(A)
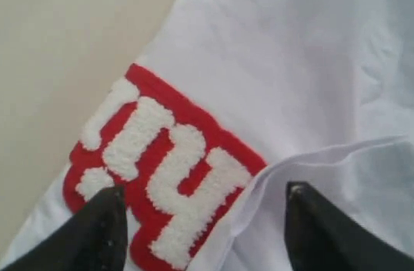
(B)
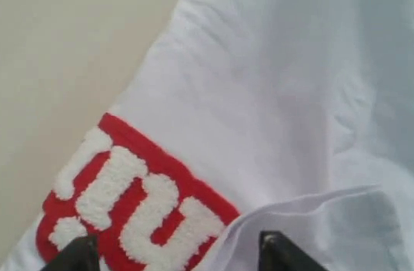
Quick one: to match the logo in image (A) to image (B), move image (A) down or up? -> down
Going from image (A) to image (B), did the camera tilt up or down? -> up
